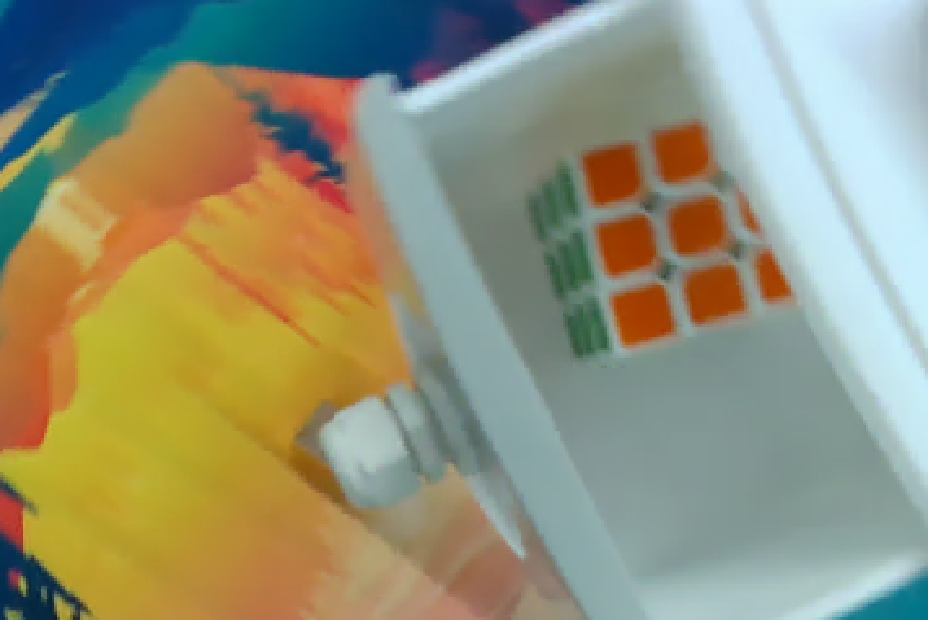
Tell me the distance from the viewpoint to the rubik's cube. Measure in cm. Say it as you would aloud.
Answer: Thirty centimetres.
